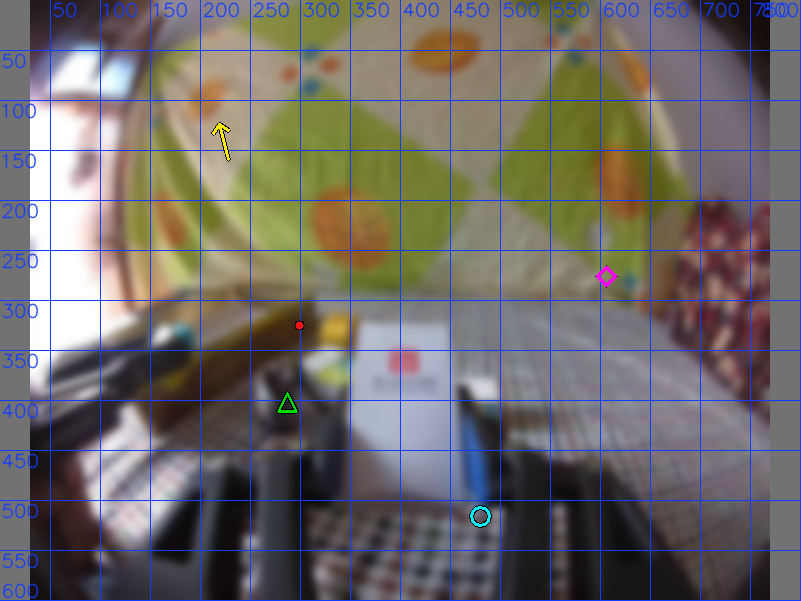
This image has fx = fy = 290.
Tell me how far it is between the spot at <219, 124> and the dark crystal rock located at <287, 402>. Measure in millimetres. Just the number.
653
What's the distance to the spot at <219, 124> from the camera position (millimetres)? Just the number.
431
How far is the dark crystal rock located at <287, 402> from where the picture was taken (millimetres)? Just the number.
190
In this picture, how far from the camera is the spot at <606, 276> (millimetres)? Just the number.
464
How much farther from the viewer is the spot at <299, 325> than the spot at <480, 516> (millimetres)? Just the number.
227
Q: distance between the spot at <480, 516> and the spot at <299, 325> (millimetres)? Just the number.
307
